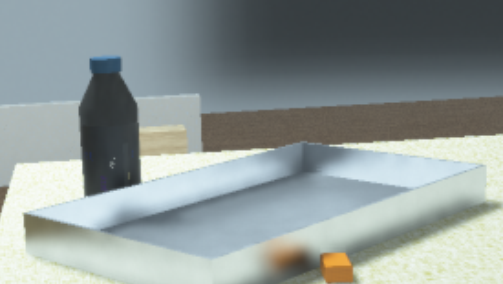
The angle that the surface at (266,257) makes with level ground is 90°.
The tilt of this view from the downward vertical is 79°.
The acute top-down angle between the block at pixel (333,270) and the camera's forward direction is 3°.
